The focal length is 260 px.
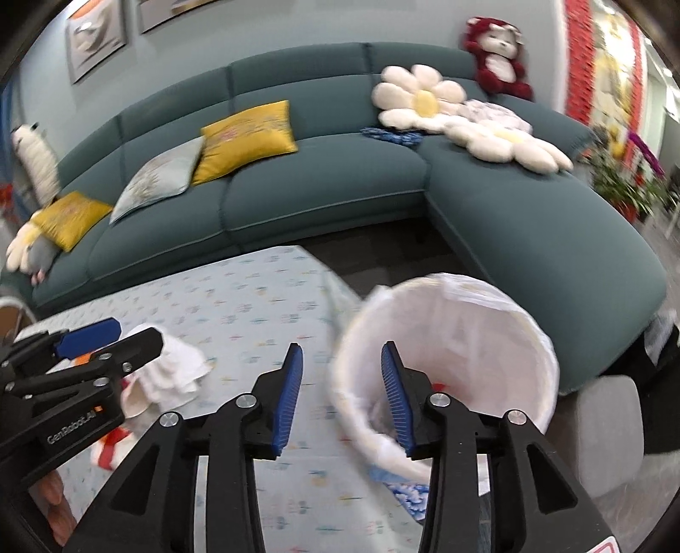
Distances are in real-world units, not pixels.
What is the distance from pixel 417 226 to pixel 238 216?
0.76 meters

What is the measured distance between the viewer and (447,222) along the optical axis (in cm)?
71.5

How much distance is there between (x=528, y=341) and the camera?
0.26 m

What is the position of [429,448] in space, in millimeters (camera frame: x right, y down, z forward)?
(26, 48, 65)

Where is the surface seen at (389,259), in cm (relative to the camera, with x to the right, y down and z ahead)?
(19.8, -11.1, 107.5)

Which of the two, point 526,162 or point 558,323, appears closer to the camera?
point 558,323

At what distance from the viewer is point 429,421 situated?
0.237 ft

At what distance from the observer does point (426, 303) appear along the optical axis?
352 mm

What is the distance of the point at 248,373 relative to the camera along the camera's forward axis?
0.980 ft

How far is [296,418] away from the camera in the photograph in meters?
0.26

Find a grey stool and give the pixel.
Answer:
(612, 429)

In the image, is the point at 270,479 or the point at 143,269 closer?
the point at 270,479

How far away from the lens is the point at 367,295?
96.8cm

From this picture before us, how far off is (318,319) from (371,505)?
9.36 inches

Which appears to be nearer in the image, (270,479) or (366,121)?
(270,479)

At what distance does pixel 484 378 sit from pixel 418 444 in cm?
37.2

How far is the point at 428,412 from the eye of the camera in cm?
7.5

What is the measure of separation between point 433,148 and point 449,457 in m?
1.04
